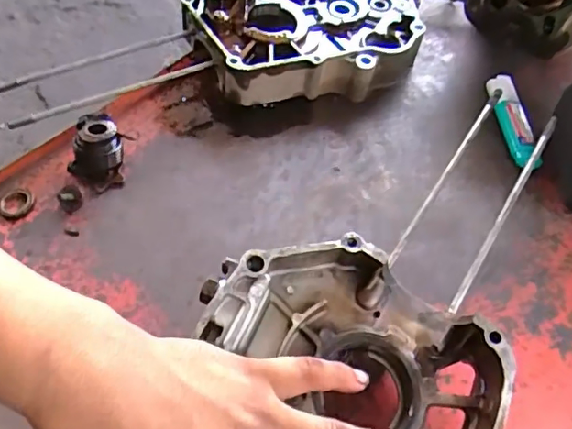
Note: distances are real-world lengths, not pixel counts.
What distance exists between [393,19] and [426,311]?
0.304 meters

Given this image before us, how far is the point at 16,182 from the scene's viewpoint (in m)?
0.427

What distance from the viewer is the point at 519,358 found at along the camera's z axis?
36.5cm

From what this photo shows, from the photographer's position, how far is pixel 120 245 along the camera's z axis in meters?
0.408

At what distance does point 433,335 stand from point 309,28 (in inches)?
12.47

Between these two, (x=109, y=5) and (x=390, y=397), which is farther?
(x=109, y=5)

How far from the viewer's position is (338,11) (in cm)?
51.4

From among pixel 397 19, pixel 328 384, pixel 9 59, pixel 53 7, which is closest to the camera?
pixel 328 384

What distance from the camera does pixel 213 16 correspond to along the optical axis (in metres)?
0.476

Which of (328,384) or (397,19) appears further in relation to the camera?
(397,19)

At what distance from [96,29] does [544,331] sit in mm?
753

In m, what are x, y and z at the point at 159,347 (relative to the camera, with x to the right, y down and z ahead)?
(-0.059, 0.062, 0.251)

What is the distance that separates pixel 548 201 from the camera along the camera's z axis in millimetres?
443

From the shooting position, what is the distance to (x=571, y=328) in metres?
0.379

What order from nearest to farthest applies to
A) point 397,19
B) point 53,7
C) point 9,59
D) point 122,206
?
point 122,206, point 397,19, point 9,59, point 53,7

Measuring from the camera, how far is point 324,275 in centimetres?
33.7

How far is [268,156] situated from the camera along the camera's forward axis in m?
0.459

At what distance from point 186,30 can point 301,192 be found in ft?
0.640

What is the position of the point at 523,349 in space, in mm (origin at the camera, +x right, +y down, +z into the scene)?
(161, 91, 371)

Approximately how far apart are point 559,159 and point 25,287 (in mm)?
401

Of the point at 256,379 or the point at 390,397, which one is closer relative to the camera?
the point at 256,379

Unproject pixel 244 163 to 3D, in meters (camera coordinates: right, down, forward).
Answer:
(-0.036, -0.044, 0.458)

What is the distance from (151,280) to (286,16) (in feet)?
0.930
